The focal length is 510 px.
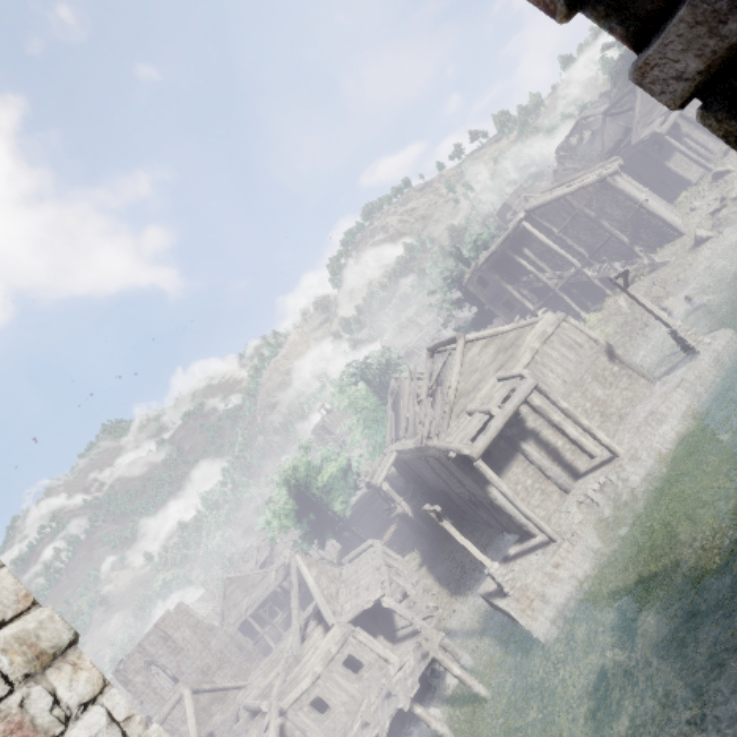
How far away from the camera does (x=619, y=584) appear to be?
18.3 m

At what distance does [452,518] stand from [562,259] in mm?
21490

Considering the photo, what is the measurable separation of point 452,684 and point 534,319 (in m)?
17.4

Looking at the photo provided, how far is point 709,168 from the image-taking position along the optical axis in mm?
39195

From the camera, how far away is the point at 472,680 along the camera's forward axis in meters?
20.2

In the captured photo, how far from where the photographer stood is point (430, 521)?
36.1 meters

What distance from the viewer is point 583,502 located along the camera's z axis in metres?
22.2

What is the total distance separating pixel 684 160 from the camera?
1646 inches

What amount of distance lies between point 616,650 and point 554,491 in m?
8.39

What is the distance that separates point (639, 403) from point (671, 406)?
2617 millimetres

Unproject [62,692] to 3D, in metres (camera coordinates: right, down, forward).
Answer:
(-1.71, 1.81, 2.68)

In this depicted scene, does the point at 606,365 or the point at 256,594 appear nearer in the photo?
the point at 606,365

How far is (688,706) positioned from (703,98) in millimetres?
14819

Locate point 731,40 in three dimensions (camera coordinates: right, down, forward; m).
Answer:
(1.65, -1.50, 2.45)

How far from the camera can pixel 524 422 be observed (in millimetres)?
24411

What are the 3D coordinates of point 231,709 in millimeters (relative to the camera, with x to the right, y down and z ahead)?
(-8047, 19903, 28571)

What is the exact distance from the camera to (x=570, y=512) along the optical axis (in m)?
22.0

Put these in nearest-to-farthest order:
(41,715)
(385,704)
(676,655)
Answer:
1. (41,715)
2. (676,655)
3. (385,704)

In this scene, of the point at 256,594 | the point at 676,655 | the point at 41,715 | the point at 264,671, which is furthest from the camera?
the point at 256,594

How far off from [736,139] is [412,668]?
23.1 metres

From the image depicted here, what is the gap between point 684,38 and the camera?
2596 mm

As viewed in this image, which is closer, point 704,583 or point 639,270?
point 704,583
